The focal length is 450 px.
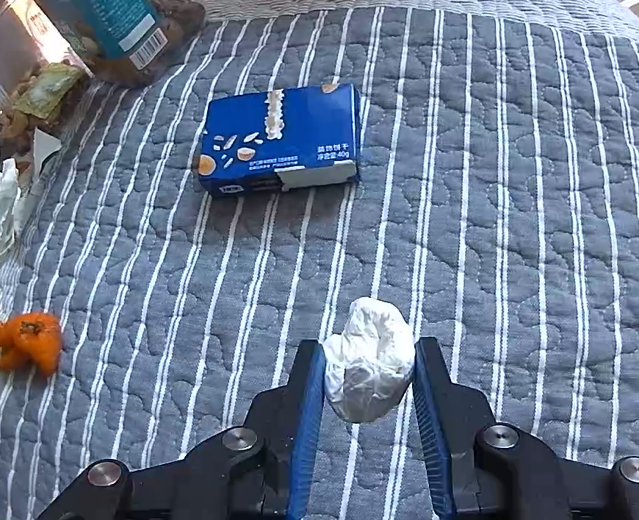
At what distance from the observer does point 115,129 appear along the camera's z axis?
1.001ft

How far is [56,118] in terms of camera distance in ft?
1.040

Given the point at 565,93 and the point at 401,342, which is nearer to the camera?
the point at 401,342

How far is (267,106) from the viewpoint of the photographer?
0.256 metres

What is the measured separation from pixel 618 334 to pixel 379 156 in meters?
0.167

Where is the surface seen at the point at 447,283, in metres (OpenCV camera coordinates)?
(0.065, 0.012, 0.222)

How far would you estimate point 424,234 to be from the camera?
234 mm

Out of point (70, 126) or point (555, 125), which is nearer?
point (555, 125)

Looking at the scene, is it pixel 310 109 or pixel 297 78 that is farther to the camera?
pixel 297 78

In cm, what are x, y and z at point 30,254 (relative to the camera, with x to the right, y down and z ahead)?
(-21.3, -0.1, 28.4)

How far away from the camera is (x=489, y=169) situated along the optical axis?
23.9 cm

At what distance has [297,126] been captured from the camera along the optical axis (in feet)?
0.809

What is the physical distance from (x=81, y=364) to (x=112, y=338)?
1.12 inches

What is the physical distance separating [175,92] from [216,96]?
0.119 ft

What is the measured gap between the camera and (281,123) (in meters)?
0.249

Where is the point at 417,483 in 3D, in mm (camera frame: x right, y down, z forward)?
(43, 104, 188)

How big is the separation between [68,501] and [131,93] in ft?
1.068

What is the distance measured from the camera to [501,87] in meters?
0.254

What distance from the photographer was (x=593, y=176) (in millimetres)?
224

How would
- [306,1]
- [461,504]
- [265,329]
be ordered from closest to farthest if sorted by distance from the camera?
[461,504] → [265,329] → [306,1]

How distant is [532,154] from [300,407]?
0.214 m

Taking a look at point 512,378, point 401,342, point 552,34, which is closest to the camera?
point 401,342

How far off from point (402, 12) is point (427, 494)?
30.2cm
